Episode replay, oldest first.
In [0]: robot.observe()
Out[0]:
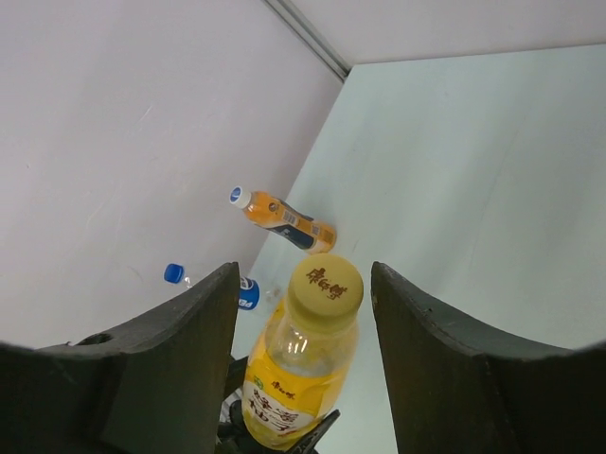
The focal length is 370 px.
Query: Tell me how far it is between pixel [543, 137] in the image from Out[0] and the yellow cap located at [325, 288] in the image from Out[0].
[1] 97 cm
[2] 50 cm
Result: [2]
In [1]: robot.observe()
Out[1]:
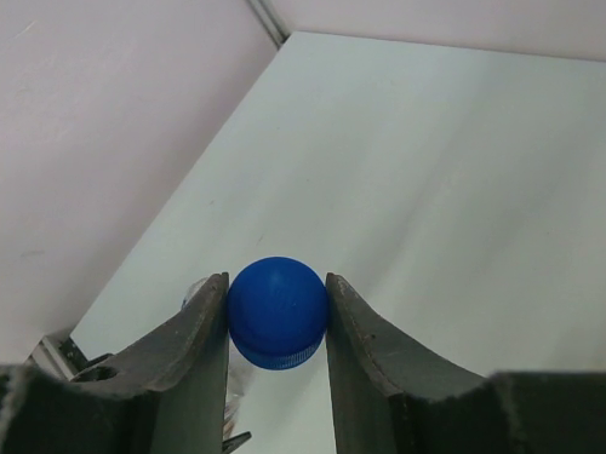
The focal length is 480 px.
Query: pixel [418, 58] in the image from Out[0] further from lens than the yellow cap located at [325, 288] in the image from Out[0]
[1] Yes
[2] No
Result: [1]
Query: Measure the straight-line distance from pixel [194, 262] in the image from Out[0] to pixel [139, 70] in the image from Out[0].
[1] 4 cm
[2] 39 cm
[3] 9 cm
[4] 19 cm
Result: [2]
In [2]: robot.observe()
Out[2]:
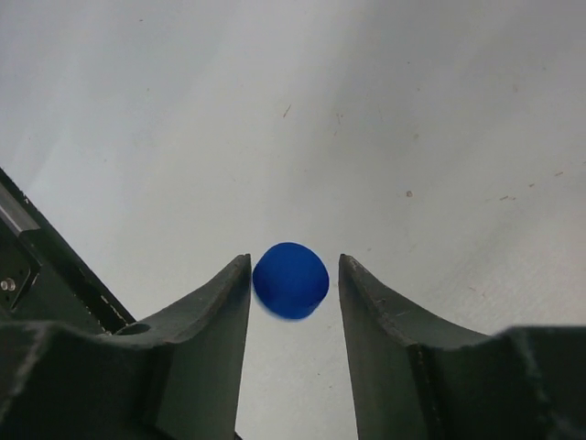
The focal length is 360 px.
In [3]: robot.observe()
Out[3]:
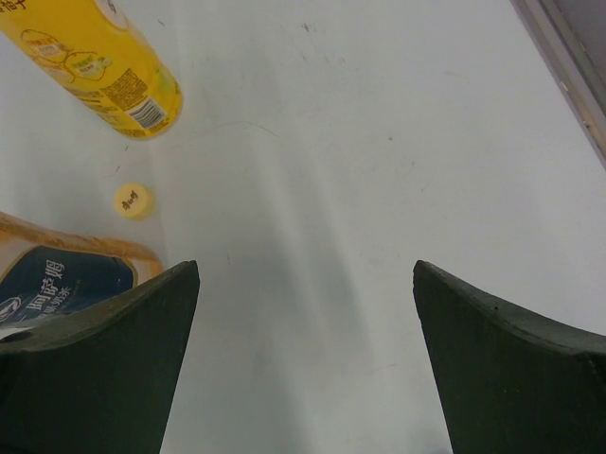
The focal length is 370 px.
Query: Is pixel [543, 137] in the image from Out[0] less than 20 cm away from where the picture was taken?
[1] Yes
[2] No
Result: [2]
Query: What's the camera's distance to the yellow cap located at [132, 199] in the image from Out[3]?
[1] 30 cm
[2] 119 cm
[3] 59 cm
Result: [1]
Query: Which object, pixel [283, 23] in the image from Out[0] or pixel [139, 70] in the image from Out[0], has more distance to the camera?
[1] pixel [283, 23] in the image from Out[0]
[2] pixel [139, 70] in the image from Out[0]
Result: [1]
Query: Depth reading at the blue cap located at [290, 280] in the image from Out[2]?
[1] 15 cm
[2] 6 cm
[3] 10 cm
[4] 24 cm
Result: [1]
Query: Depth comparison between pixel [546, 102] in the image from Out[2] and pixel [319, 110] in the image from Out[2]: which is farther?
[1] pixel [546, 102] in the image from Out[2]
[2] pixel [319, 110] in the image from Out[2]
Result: [2]
